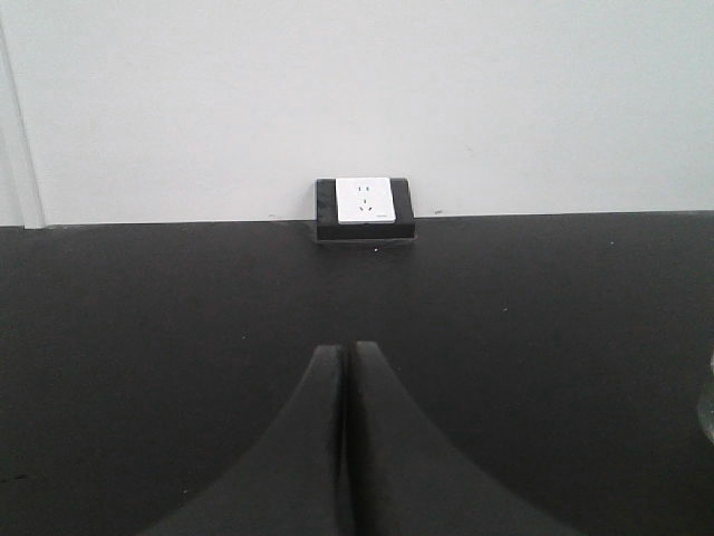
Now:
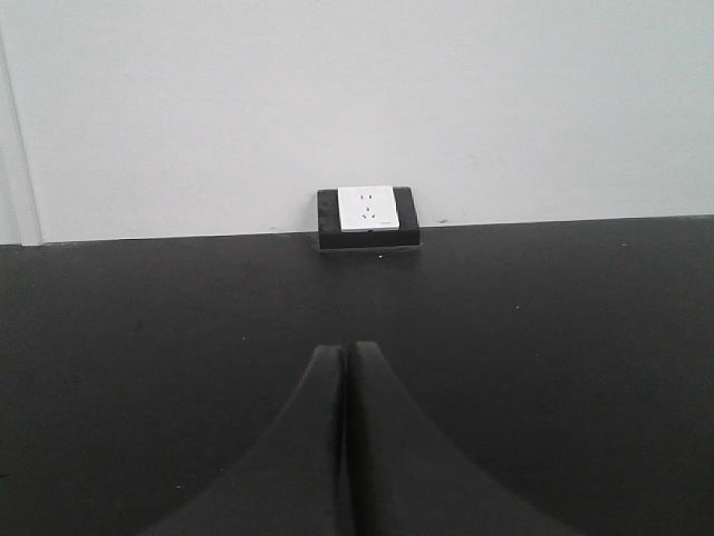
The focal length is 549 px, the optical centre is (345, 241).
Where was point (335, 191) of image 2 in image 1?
[333, 181]
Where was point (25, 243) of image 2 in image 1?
[27, 226]
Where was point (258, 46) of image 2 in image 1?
[259, 35]
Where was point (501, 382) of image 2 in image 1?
[487, 388]
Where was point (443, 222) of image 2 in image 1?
[438, 213]
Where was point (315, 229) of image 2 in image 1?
[313, 218]
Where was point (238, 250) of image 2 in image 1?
[237, 239]
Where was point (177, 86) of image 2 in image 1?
[178, 74]
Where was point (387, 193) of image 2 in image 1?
[384, 185]
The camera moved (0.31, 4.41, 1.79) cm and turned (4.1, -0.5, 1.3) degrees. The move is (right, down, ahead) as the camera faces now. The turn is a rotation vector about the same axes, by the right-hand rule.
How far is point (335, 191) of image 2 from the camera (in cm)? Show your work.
In image 1: (333, 181)
Lens distortion: small
Corrected for the turn = (333, 181) rotated by (-4.1, 0.5, -1.3) degrees = (337, 221)
Parallax in y = 221 - 191 = 30 px
Pixels from centre = 221 - 241 = -20 px
Depth = (focal length * move down - pixels from centre * move ahead) / parallax = (549 * 4.41 - (-20) * 1.79) / 30 = (2421.09 - (-35.8)) / 30 = 2456.89 / 30 = 81.9 cm
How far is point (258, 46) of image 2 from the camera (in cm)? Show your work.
In image 1: (259, 35)
Lens distortion: small
Corrected for the turn = (259, 35) rotated by (-4.1, 0.5, -1.3) degrees = (262, 81)
Parallax in y = 81 - 46 = 35 px
Pixels from centre = 81 - 241 = -160 px
Depth = (focal length * move down - pixels from centre * move ahead) / parallax = (549 * 4.41 - (-160) * 1.79) / 35 = (2421.09 - (-286.4)) / 35 = 2707.49 / 35 = 77.4 cm
